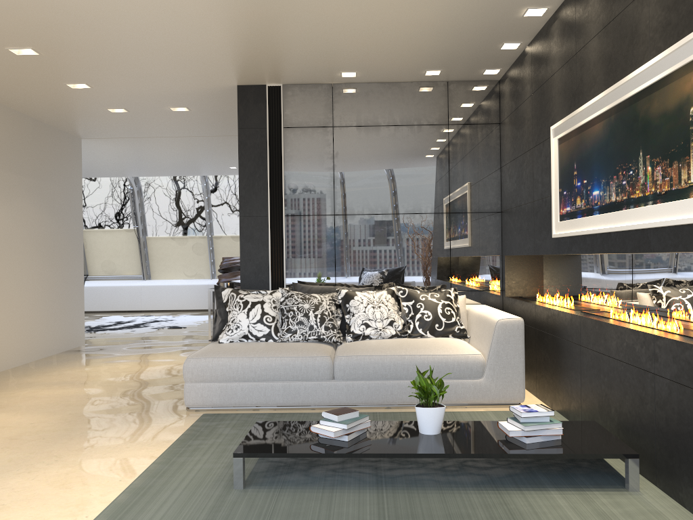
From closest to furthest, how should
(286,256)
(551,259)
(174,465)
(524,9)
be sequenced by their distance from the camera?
1. (174,465)
2. (524,9)
3. (551,259)
4. (286,256)

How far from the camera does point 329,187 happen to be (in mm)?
5971

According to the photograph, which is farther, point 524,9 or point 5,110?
point 5,110

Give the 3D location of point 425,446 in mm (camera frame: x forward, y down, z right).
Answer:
(3058, 950, 402)

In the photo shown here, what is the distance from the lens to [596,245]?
143 inches

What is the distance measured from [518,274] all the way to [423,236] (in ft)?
3.24

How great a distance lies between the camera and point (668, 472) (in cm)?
283

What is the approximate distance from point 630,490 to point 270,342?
300cm

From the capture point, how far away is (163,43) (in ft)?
15.8

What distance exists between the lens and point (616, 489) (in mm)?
2917

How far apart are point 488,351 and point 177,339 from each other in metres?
5.60

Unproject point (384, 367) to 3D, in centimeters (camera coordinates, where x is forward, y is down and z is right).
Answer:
(457, 82, 29)

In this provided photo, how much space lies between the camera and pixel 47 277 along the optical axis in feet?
24.4

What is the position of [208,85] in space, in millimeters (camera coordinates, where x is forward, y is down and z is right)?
(5981, -1737, -1379)

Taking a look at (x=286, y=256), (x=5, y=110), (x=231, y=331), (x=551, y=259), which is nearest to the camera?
(x=231, y=331)

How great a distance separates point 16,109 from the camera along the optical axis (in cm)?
678

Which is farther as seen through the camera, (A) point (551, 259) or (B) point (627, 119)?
(A) point (551, 259)

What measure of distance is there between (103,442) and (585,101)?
3.75m

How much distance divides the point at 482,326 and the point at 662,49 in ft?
8.67

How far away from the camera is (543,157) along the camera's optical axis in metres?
4.62

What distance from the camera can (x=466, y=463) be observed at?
3322 mm

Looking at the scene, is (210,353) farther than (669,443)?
Yes

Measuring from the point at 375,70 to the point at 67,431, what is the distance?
395 cm
